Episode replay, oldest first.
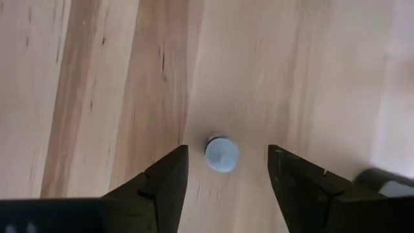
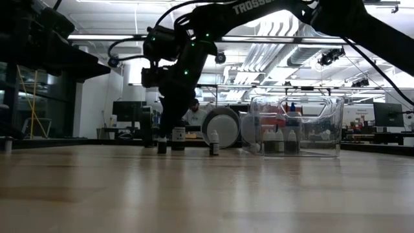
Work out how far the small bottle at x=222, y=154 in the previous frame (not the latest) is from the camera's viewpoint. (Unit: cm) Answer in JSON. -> {"answer_cm": 10.5}
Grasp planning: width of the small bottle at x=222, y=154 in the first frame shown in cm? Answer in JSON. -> {"answer_cm": 1.9}
